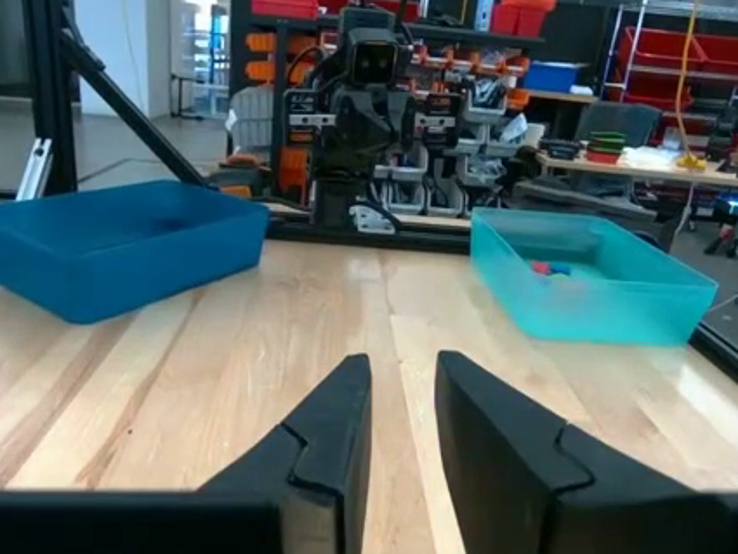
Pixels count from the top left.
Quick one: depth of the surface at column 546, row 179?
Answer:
About 234 centimeters.
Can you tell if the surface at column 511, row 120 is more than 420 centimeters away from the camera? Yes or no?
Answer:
No.
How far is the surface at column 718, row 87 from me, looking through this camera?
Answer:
About 397 centimeters.
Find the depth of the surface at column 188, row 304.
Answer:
About 54 centimeters.
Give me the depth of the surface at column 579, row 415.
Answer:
About 43 centimeters.
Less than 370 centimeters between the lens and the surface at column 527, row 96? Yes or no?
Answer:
Yes.
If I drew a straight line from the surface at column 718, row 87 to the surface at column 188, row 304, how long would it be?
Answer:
About 451 centimeters.
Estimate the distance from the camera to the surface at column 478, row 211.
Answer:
About 75 centimeters.
